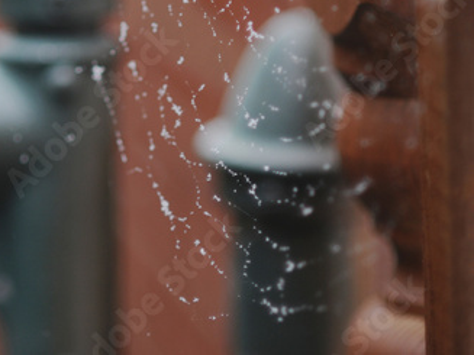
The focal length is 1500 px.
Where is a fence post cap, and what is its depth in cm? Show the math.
Position in the image: (280, 103)
Edge pixels: (252, 171), (315, 15)
Size in the image = √((315 - 252)² + (171 - 15)²) = 168 px
Real size ≈ 7.5 cm
Depth = focal length × real size / size in the image = 1500 × 7.5 / 168 = 67.0 cm
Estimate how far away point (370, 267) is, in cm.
75.5
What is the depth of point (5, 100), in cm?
93.6
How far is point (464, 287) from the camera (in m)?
0.49
